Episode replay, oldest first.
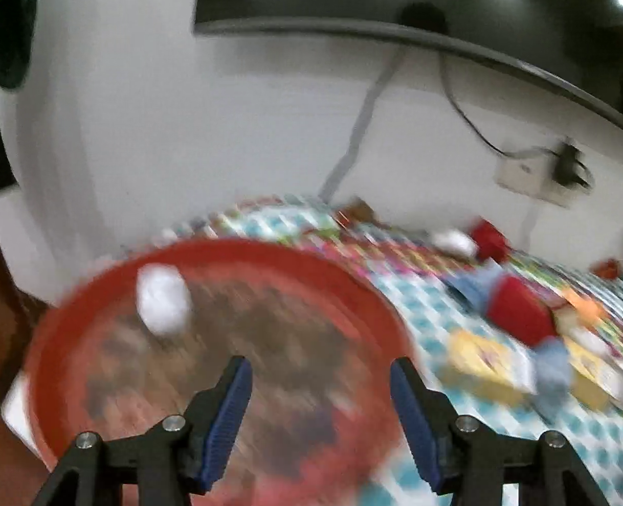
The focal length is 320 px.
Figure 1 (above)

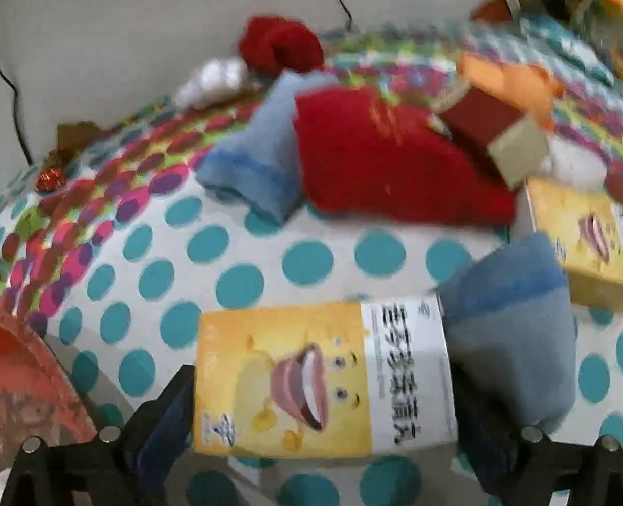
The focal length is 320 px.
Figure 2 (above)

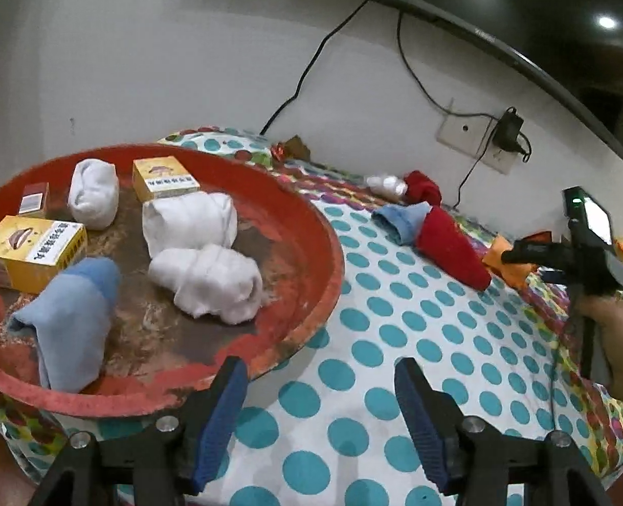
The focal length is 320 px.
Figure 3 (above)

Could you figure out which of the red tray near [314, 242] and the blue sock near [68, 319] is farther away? The red tray
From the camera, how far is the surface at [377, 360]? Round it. ~21 cm
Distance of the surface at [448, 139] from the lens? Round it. ~51 cm
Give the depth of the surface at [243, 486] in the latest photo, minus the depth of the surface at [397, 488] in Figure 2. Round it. 2 cm
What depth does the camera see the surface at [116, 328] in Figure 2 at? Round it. ~14 cm
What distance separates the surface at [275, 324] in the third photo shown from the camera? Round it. ~21 cm
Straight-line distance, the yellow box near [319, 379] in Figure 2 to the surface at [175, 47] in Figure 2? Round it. ~32 cm
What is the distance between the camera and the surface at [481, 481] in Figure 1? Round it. ~5 cm
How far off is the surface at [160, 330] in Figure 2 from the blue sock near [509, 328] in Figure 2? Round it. ~15 cm
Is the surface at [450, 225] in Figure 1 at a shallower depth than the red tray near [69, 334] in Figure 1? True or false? False
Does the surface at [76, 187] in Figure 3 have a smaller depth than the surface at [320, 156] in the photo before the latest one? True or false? False
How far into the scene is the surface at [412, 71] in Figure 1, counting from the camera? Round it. ~42 cm
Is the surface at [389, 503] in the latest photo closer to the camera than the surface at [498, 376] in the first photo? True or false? True
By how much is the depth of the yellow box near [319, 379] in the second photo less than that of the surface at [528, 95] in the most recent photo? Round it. 35 cm
